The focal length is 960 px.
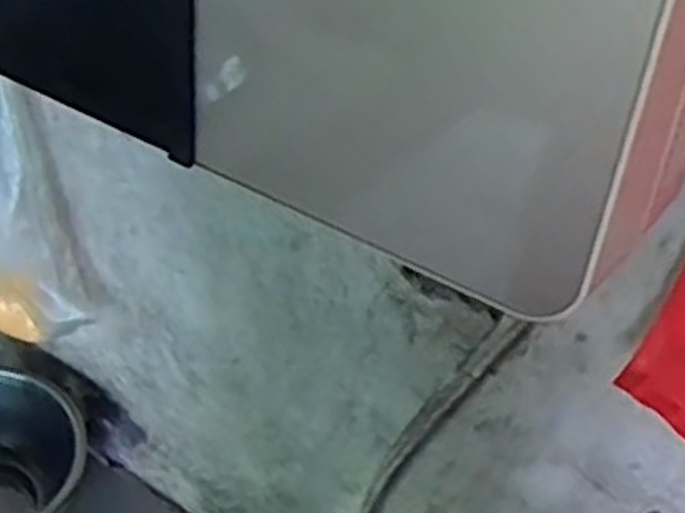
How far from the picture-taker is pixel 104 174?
2.814 feet

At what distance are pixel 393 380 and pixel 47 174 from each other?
37.6 cm

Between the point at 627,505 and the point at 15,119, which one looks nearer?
the point at 627,505

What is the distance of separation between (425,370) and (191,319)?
249mm

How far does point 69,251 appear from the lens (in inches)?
35.59

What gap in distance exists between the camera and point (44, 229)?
2.867ft

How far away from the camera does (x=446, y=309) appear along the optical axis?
2.336 feet

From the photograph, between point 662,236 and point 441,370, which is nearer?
point 662,236

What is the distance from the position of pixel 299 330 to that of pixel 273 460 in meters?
0.16

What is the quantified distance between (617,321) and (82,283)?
529 mm

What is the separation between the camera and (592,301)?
2.076 ft

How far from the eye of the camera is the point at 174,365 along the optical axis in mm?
929

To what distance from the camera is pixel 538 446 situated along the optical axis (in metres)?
0.71

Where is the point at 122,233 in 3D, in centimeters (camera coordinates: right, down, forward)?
(-20.7, -2.2, 89.2)

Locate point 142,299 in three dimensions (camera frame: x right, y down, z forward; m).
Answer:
(-0.194, 0.042, 0.922)

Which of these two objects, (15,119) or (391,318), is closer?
(391,318)

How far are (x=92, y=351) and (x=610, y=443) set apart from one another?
1.842 ft

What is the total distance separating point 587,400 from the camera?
0.67m

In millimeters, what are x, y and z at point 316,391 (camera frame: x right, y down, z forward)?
(-22, 115, 818)

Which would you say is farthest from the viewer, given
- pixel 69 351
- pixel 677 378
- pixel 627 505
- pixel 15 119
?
pixel 69 351

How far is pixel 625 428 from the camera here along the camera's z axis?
66.1 cm

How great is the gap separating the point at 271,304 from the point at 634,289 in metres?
0.31

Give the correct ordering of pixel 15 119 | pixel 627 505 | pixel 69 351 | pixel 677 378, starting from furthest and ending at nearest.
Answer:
pixel 69 351, pixel 15 119, pixel 627 505, pixel 677 378
